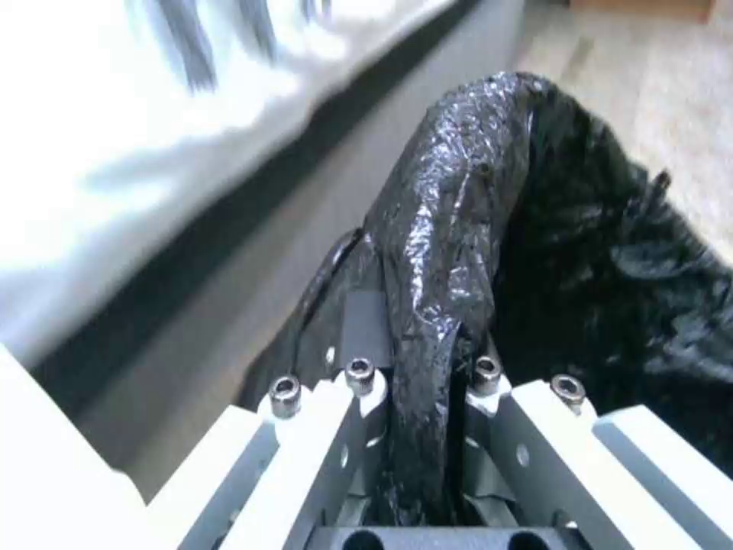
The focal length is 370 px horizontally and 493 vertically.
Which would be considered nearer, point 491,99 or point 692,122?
point 491,99

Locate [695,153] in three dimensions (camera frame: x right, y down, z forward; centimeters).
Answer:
(62.4, -18.0, 70.8)

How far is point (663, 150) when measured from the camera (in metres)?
0.72

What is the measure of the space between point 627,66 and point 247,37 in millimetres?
1007

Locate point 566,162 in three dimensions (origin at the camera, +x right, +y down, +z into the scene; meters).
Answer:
(0.093, -0.041, 0.175)

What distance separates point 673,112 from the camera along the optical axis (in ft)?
2.60

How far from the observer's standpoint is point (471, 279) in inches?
4.34

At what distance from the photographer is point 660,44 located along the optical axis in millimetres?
978

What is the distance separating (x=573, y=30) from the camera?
104.7 cm

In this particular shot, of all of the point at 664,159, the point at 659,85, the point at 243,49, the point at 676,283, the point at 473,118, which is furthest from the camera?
the point at 659,85

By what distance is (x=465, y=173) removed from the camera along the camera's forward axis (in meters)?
0.12

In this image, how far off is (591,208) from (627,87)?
0.88 m

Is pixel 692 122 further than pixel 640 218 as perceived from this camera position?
Yes

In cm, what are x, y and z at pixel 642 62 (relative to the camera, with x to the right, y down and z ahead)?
(68.4, -40.6, 92.7)

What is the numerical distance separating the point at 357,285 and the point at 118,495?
0.413 feet

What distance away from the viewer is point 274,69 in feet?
1.02

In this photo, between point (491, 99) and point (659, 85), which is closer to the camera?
point (491, 99)

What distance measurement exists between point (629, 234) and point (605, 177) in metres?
0.03

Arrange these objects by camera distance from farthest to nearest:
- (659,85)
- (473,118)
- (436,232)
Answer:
1. (659,85)
2. (473,118)
3. (436,232)

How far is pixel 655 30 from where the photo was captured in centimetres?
102.7

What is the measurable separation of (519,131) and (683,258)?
122 millimetres

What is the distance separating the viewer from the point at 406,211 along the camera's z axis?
118mm
